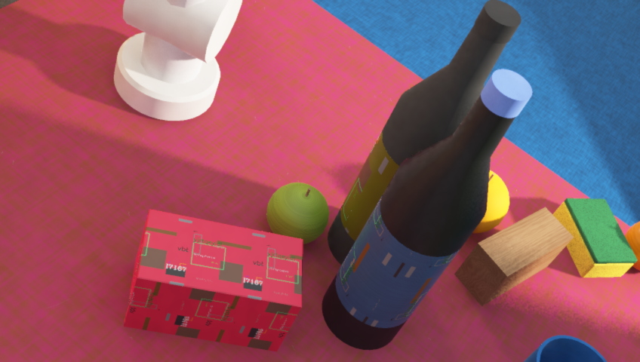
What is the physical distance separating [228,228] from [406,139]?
16.6 centimetres

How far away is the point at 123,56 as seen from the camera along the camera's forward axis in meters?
0.849

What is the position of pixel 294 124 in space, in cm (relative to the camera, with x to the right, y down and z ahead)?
(-2.8, -6.3, 91.6)

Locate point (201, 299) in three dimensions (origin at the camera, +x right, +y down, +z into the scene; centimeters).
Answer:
(-9.4, 9.4, 66.3)

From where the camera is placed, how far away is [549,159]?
2263 mm

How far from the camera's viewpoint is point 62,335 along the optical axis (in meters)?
0.673

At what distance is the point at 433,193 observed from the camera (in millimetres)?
613

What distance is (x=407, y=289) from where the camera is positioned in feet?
2.237

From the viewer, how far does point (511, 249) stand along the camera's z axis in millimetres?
817

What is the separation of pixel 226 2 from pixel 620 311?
20.51 inches

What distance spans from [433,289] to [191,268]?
27.3 centimetres

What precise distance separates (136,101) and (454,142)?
14.78 inches

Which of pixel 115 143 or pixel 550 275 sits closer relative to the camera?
pixel 115 143

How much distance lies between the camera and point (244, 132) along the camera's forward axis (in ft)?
2.899

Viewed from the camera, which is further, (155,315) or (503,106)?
(155,315)

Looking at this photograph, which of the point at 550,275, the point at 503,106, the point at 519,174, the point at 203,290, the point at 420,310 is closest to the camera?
the point at 503,106

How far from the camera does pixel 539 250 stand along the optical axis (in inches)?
32.61
